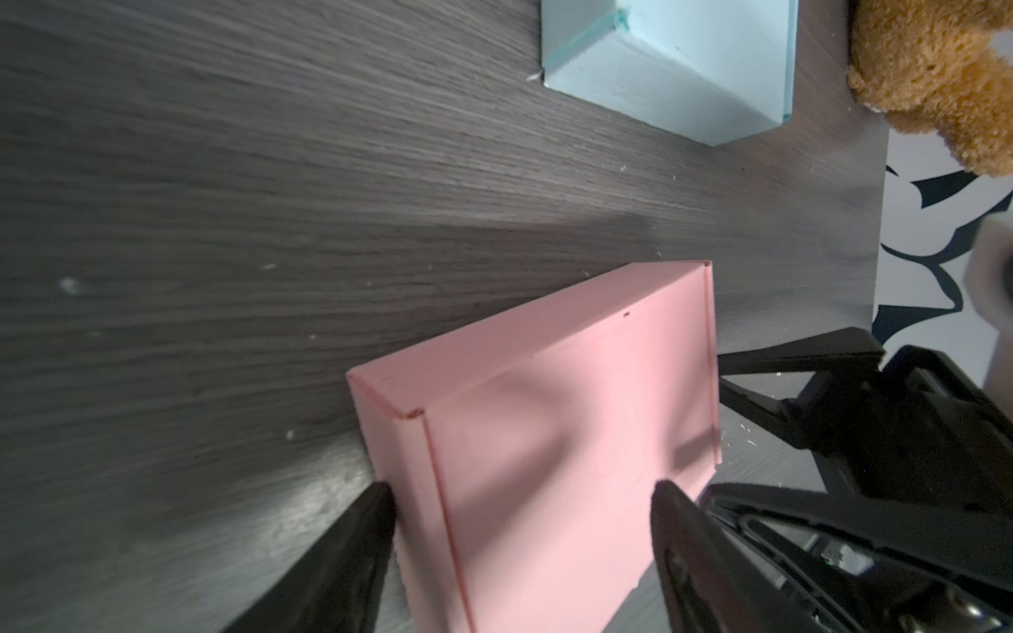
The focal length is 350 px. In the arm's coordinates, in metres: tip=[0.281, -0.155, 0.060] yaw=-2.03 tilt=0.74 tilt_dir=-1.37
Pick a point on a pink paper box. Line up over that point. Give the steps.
Pink paper box: at (529, 420)
Spot straight below the gripper: (516, 506)
Error right in the picture ≈ 0.004 m
Error up in the picture ≈ 0.022 m
Picture right, in the arm's axes = (cos(yaw), sin(yaw)) = (cos(-2.03), sin(-2.03)) = (-0.443, -0.896)
Picture up, in the arm's axes = (-sin(yaw), cos(yaw)) = (0.896, -0.443)
Move = error right * picture right + error up * picture up = 0.004 * (-0.443, -0.896) + 0.022 * (0.896, -0.443) = (0.018, -0.013) m
New position = tip + move = (0.281, -0.155) + (0.018, -0.013) = (0.299, -0.168) m
Length of the move = sqrt(0.018^2 + (-0.013)^2) = 0.022 m
Lined up before the move (within 0.02 m)? 0.022 >= 0.02, so no
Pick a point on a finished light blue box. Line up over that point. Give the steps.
Finished light blue box: at (687, 64)
Spot straight below the gripper: (516, 506)
Error right in the picture ≈ 0.086 m
Error up in the picture ≈ 0.137 m
Picture right, in the arm's axes = (cos(yaw), sin(yaw)) = (cos(-2.03), sin(-2.03)) = (-0.443, -0.896)
Picture up, in the arm's axes = (-sin(yaw), cos(yaw)) = (0.896, -0.443)
Move = error right * picture right + error up * picture up = 0.086 * (-0.443, -0.896) + 0.137 * (0.896, -0.443) = (0.085, -0.138) m
New position = tip + move = (0.281, -0.155) + (0.085, -0.138) = (0.366, -0.293) m
Length of the move = sqrt(0.085^2 + (-0.138)^2) = 0.162 m
Lined up before the move (within 0.02 m)? 0.162 >= 0.02, so no
